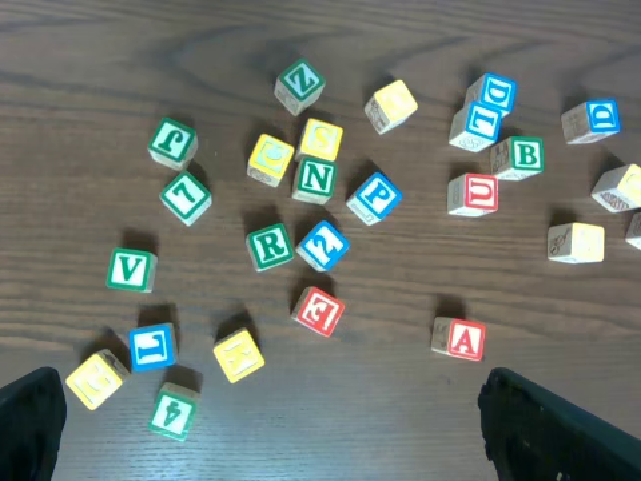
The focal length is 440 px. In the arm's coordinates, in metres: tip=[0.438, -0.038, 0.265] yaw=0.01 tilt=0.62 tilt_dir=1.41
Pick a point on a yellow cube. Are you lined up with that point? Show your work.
Yellow cube: pixel (237, 353)
Spot straight below the gripper: (230, 334)
Gap right in the picture: about 0.006 m
Gap up in the picture: about -0.015 m
Picture right, in the arm's axes = (cos(yaw), sin(yaw)) = (cos(0.01), sin(0.01)) = (1.000, 0.010)
Picture up, in the arm's axes = (-sin(yaw), cos(yaw)) = (-0.010, 1.000)
Move = gap right * picture right + gap up * picture up = 0.006 * (1.000, 0.010) + (-0.015) * (-0.010, 1.000) = (0.006, -0.015) m
Target = tip + move = (0.438, -0.038) + (0.006, -0.015) = (0.444, -0.053) m
Length of the move = sqrt(0.006^2 + (-0.015)^2) = 0.016 m
Lined up (within 0.02 m)? 0.016 < 0.02, so yes
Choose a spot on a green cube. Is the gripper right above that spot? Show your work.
Green cube: pixel (270, 246)
Spot straight below the gripper: (230, 334)
Gap right in the picture: about 0.031 m
Gap up in the picture: about 0.068 m
Picture right, in the arm's axes = (cos(yaw), sin(yaw)) = (cos(0.01), sin(0.01)) = (1.000, 0.010)
Picture up, in the arm's axes = (-sin(yaw), cos(yaw)) = (-0.010, 1.000)
Move = gap right * picture right + gap up * picture up = 0.031 * (1.000, 0.010) + 0.068 * (-0.010, 1.000) = (0.030, 0.068) m
Target = tip + move = (0.438, -0.038) + (0.030, 0.068) = (0.468, 0.030) m
Length of the move = sqrt(0.030^2 + 0.068^2) = 0.074 m
Lined up (within 0.02 m)? 0.074 >= 0.02, so no
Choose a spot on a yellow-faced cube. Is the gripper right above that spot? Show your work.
Yellow-faced cube: pixel (323, 134)
Spot straight below the gripper: (230, 334)
Gap right in the picture: about 0.074 m
Gap up in the picture: about 0.161 m
Picture right, in the arm's axes = (cos(yaw), sin(yaw)) = (cos(0.01), sin(0.01)) = (1.000, 0.010)
Picture up, in the arm's axes = (-sin(yaw), cos(yaw)) = (-0.010, 1.000)
Move = gap right * picture right + gap up * picture up = 0.074 * (1.000, 0.010) + 0.161 * (-0.010, 1.000) = (0.072, 0.162) m
Target = tip + move = (0.438, -0.038) + (0.072, 0.162) = (0.510, 0.124) m
Length of the move = sqrt(0.072^2 + 0.162^2) = 0.177 m
Lined up (within 0.02 m)? 0.177 >= 0.02, so no
